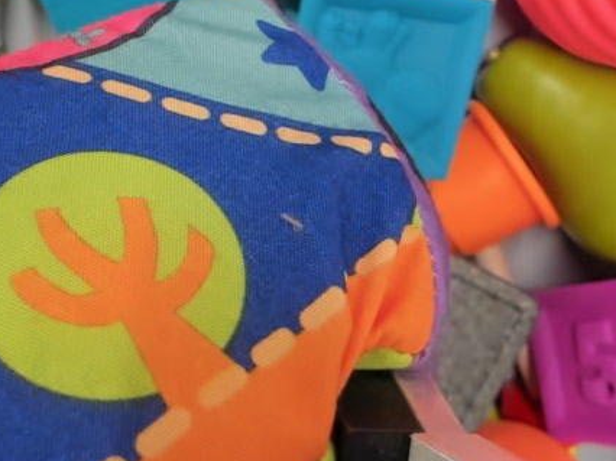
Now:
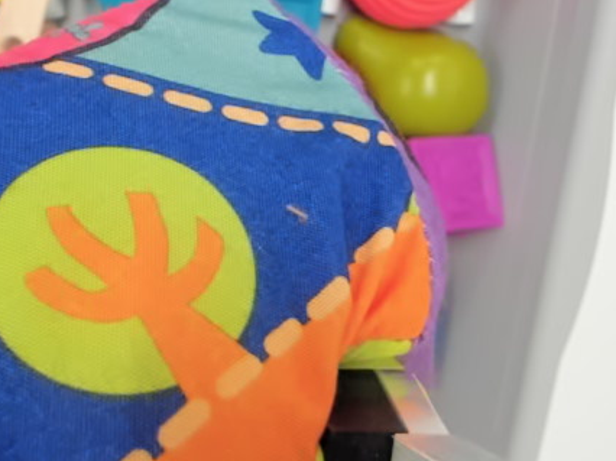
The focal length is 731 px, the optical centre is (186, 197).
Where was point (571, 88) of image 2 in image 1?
out of view
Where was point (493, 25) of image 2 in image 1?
out of view
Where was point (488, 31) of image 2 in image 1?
out of view
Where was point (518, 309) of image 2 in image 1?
out of view
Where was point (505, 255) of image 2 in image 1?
out of view
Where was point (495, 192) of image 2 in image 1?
out of view
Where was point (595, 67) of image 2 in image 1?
out of view
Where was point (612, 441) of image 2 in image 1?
out of view
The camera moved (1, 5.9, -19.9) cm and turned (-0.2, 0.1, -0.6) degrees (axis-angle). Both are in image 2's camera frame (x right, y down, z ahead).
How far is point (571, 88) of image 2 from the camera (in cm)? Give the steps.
Same point in image 1: out of view, so can't triangulate
Estimated depth ≈ 38.6 cm
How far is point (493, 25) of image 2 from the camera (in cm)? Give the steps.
Same point in image 1: out of view, so can't triangulate
Estimated depth ≈ 45.0 cm
